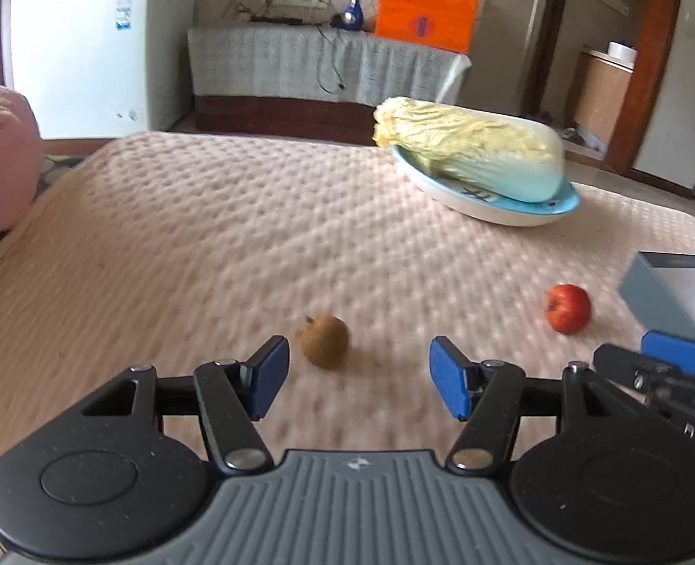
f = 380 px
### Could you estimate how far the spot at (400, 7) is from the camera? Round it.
126 cm

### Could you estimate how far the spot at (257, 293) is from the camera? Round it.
23 cm

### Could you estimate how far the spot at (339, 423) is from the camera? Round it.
17 cm

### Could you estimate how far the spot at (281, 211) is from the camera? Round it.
31 cm

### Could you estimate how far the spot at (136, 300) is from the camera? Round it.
21 cm

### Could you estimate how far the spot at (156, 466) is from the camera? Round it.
6 cm

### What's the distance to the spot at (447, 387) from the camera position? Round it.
12 cm

